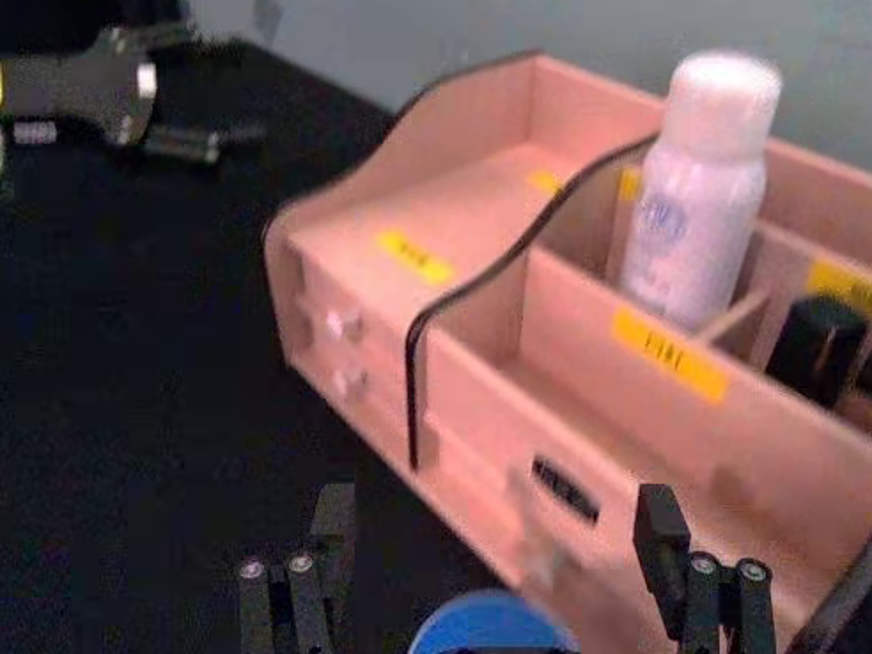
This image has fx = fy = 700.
Q1. How far away does the bottle near <706, 171> sit from the point where this was shot?
A1. 23.6 centimetres

Q2. How wide is the bottle near <706, 171> where the fingers would close on it?
A2. 4.3 centimetres

